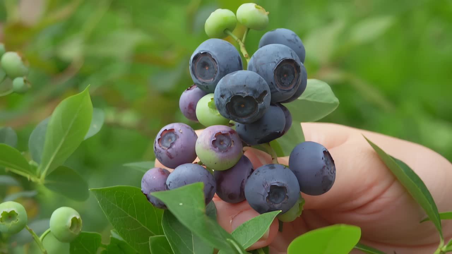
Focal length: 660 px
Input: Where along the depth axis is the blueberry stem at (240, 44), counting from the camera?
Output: approximately 19.8 centimeters
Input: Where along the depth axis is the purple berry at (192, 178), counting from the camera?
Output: approximately 18.1 centimeters
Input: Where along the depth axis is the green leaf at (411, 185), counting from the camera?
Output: approximately 21.1 centimeters
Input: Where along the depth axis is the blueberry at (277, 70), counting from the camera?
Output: approximately 18.5 centimeters
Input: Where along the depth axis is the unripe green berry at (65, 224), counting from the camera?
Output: approximately 19.4 centimeters
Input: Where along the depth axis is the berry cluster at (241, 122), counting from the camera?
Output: approximately 18.3 centimeters
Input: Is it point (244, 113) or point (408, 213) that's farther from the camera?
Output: point (408, 213)
